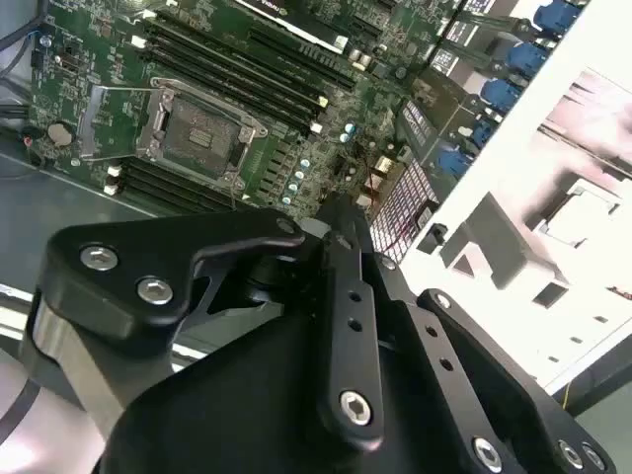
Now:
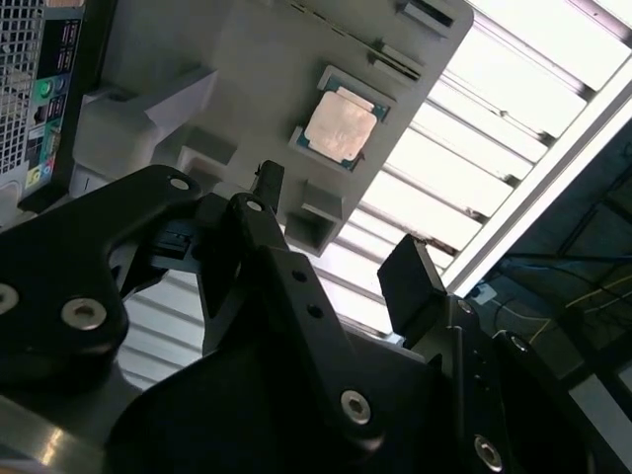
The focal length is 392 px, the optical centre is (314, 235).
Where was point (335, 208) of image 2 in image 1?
[561, 276]
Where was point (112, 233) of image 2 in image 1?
on the gripper
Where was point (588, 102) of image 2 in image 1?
out of view
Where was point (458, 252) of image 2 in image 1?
out of view
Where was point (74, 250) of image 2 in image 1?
on the gripper
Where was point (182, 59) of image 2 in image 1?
hidden
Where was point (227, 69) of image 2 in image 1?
hidden
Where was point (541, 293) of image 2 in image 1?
hidden
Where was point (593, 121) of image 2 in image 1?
out of view
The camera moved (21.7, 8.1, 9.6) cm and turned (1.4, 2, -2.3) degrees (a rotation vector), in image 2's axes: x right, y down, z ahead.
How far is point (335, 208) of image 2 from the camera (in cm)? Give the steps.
In image 1: (561, 276)
Lens distortion: small
With the camera's turn undone = (561, 276) rotated by (-1.4, -2, 2.3) degrees = (541, 294)
Shift in x = 541 - 335 = 206 px
Pixels from centre = 541 - 314 = 227 px
Depth = (focal length * move right - pixels from centre * move ahead) / shift = (392 * 21.7 - 227 * 9.6) / 206 = (8506.4 - 2179.2) / 206 = 6327.2 / 206 = 30.7 cm
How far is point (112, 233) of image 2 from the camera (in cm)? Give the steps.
In image 1: it moves with the camera, so can't triangulate
Estimated depth ≈ 7.7 cm
